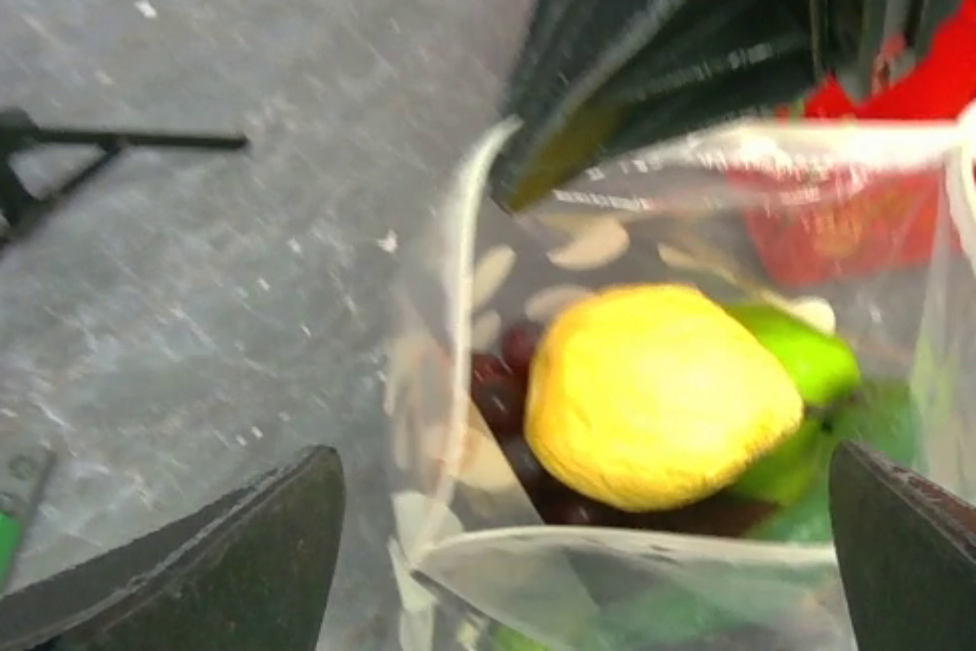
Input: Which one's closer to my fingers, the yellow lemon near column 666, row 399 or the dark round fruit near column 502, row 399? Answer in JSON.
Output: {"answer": "yellow lemon"}
